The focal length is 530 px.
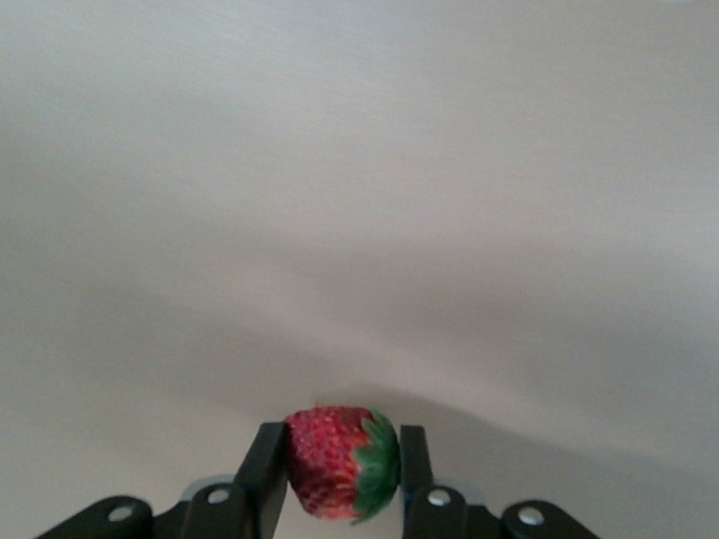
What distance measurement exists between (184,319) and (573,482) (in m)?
0.155

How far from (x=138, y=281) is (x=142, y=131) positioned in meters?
0.056

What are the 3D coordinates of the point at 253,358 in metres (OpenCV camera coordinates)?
(-0.040, 0.033, 0.200)

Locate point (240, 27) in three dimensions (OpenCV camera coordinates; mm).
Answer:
(-40, -83, 180)

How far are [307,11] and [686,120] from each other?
0.128 metres

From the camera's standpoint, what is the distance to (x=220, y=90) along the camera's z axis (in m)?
0.185

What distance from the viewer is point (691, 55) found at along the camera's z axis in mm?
158

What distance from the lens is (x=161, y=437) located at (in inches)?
8.35

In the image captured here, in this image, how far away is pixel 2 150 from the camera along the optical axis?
20.4cm

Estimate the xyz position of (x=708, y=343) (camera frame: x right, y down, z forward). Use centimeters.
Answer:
(11.7, 2.5, 17.1)

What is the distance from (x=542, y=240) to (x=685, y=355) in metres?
0.062

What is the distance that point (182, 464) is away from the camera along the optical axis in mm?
213

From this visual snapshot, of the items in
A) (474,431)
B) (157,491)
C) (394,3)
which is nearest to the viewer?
(394,3)

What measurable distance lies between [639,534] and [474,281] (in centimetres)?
11.1

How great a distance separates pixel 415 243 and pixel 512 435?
78 mm

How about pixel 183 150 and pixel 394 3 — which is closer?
pixel 394 3

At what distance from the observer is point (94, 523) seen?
4.27 inches

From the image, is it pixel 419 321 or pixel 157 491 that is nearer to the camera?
pixel 419 321

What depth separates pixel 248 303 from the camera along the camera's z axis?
0.196 meters

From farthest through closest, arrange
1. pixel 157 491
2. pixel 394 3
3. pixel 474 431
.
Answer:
pixel 157 491 > pixel 474 431 > pixel 394 3

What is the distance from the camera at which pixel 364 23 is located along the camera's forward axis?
17.3cm

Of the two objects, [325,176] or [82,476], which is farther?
[82,476]

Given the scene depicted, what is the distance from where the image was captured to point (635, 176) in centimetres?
16.7
